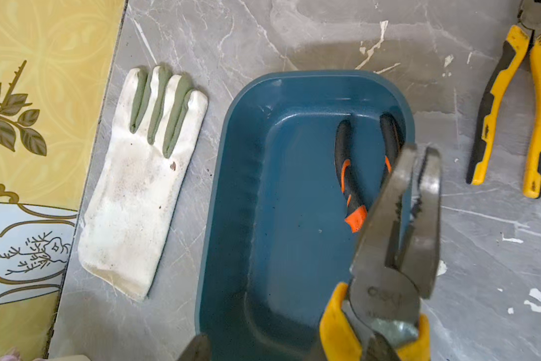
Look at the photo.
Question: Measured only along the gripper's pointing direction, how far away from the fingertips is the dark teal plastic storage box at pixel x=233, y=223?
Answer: Estimated 7.7 in.

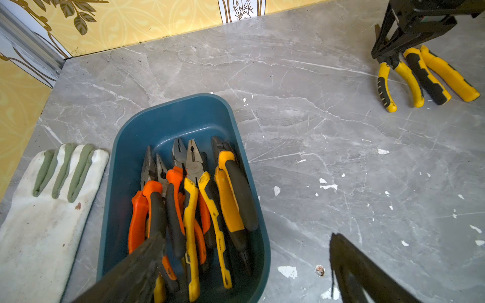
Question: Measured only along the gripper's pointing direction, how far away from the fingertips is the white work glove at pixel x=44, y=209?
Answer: Estimated 4.9 in.

